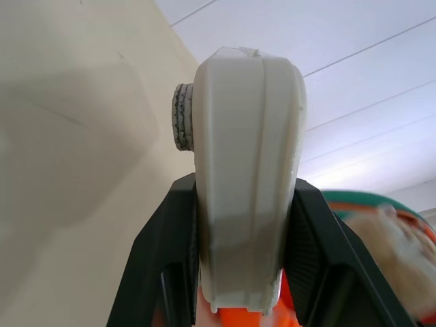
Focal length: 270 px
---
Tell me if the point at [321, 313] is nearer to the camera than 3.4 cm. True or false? false
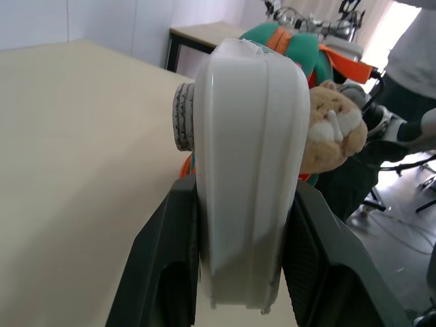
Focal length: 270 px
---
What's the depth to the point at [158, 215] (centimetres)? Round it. 7 cm
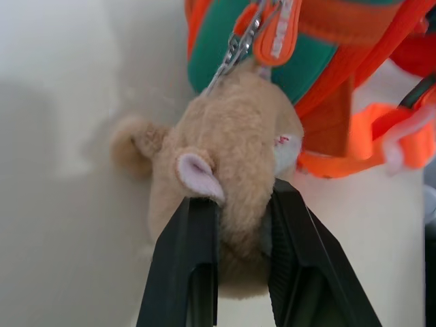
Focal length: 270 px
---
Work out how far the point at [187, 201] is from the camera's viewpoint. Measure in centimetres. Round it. 7 cm
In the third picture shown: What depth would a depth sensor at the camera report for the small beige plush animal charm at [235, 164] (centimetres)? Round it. 8 cm
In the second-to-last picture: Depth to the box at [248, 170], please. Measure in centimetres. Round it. 7 cm
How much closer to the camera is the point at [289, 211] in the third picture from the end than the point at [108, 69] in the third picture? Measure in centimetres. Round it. 10 cm
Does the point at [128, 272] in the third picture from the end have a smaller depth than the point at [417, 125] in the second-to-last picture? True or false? true
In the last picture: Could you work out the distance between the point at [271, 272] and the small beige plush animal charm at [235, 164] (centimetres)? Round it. 3 cm
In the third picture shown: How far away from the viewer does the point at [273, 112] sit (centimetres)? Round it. 9 cm
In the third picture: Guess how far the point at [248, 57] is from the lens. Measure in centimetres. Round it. 10 cm
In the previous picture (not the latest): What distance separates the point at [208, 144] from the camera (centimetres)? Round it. 7 cm
